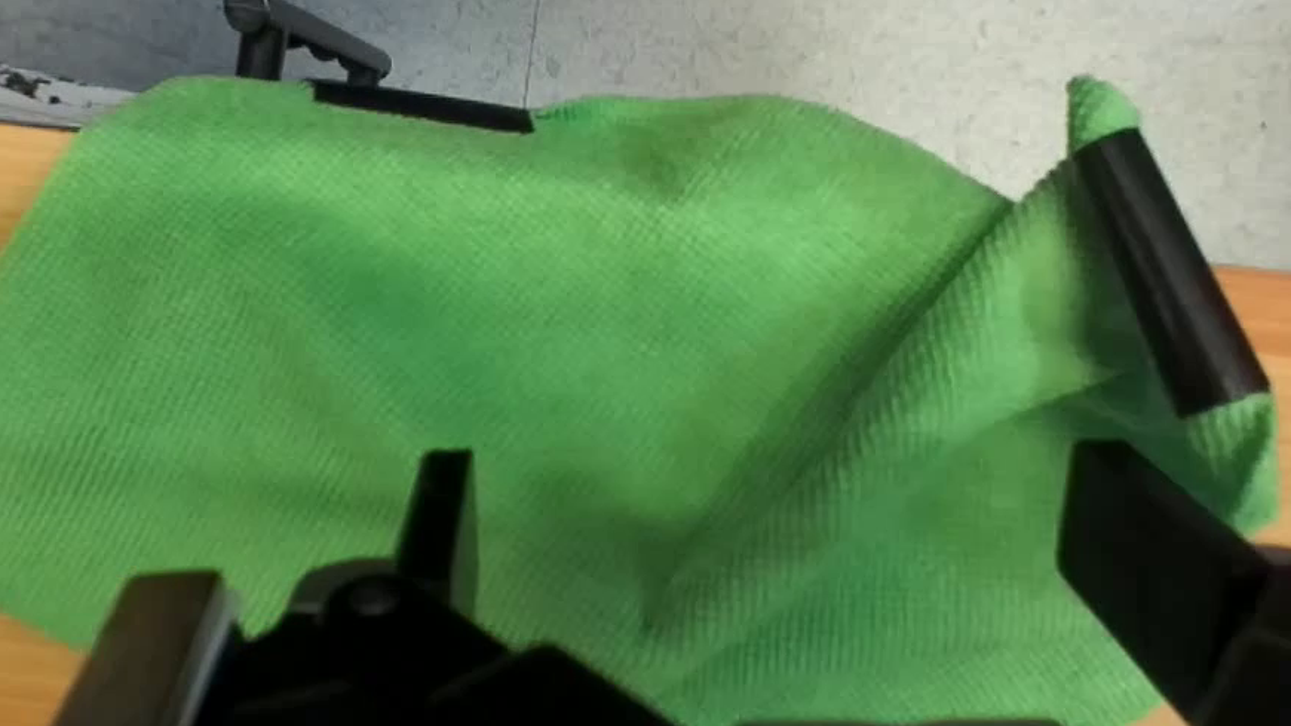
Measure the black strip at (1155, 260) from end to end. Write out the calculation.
True size ≈ 5.3 cm
Edges: (1096, 143), (1226, 402)
Size in the image = √((1226 − 1096)² + (402 − 143)²) = 290 px
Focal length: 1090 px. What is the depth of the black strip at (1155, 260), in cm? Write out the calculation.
Depth = focal length × true size / size in the image = 1090 × 5.3 / 290 = 19.9 cm
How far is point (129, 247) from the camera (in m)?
0.23
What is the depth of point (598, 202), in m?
0.23
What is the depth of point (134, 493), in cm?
23.1
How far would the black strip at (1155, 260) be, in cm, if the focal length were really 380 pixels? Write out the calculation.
Depth = focal length × true size / size in the image = 380 × 5.3 / 290 = 6.9 cm
